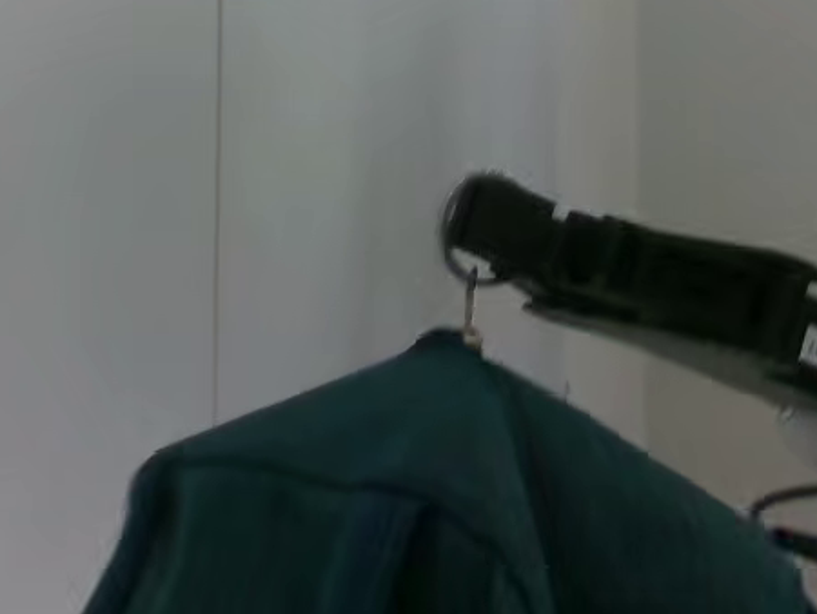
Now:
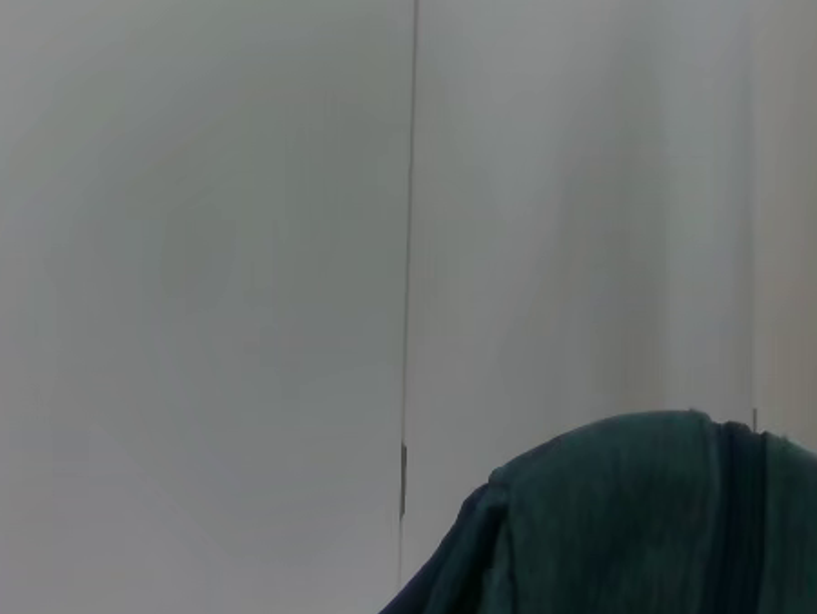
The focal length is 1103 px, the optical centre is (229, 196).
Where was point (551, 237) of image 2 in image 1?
[363, 215]
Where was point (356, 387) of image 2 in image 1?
[167, 365]
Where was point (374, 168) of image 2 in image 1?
[182, 148]
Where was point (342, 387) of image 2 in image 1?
[151, 366]
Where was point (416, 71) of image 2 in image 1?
[224, 53]
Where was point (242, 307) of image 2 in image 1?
[43, 289]
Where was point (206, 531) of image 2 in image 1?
[7, 514]
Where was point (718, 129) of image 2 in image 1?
[525, 112]
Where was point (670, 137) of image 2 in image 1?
[480, 118]
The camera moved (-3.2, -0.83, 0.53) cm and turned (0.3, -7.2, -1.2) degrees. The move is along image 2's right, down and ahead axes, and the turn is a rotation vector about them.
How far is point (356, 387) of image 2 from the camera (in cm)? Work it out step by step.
Same point in image 1: (167, 365)
Lens distortion: small
Corrected for the turn = (167, 365) rotated by (-0.3, 7.2, 1.2) degrees = (302, 371)
Parallax in x = 302 - 356 = -54 px
Pixels from centre = 302 - 229 = 73 px
Depth = (focal length * move right - pixels from centre * move ahead) / parallax = (1103 * (-3.2) - 73 * 0.53) / (-54) = (-3529.6 - 38.69) / (-54) = -3568.29 / (-54) = 66.1 cm
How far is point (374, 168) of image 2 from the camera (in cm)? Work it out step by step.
Same point in image 1: (182, 148)
Lens distortion: small
Corrected for the turn = (182, 148) rotated by (-0.3, 7.2, 1.2) degrees = (322, 154)
Parallax in x = 322 - 374 = -52 px
Pixels from centre = 322 - 229 = 93 px
Depth = (focal length * move right - pixels from centre * move ahead) / parallax = (1103 * (-3.2) - 93 * 0.53) / (-52) = (-3529.6 - 49.29) / (-52) = -3578.89 / (-52) = 68.8 cm
